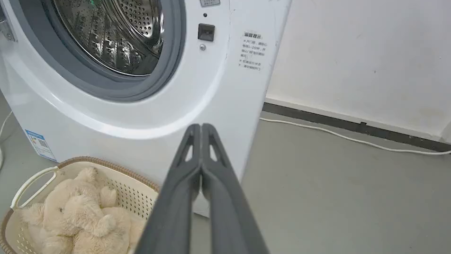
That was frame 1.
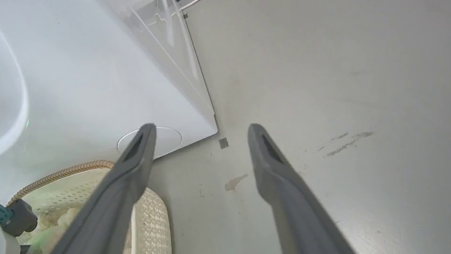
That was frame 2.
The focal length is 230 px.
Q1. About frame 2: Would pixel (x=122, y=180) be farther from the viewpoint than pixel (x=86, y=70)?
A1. No.

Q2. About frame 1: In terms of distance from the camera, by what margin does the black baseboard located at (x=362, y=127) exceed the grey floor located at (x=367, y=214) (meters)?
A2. Around 0.226 metres, I think.

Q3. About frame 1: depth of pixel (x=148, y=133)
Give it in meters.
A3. It's roughly 0.459 metres from the lens.

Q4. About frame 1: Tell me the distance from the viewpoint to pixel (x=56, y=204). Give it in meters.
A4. About 0.420 metres from the camera.

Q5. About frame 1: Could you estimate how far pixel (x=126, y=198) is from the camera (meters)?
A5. Roughly 0.572 metres from the viewpoint.

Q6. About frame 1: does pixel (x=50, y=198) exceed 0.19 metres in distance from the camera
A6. Yes.

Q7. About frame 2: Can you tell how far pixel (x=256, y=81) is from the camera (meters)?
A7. That's 0.508 metres.

